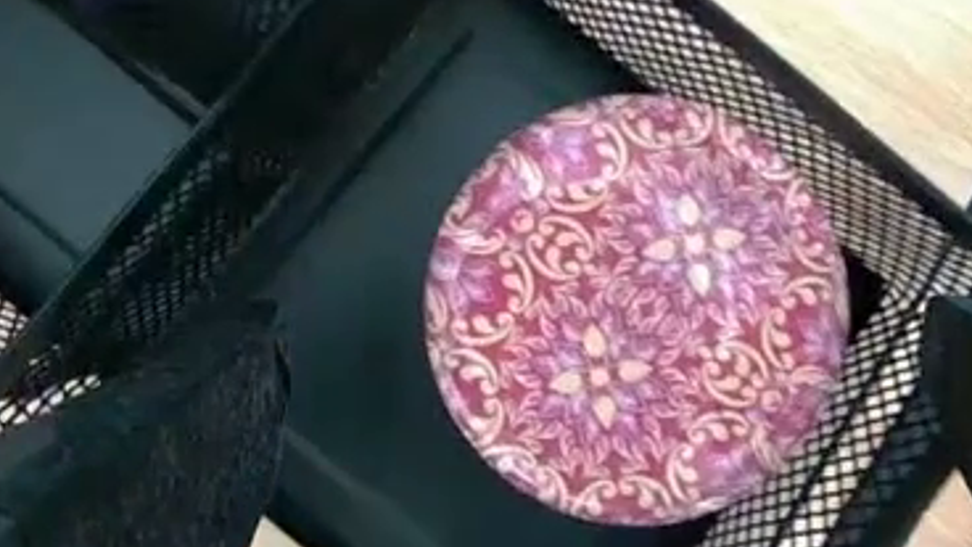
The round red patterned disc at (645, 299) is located 1.5cm from the end effector's fingertips.
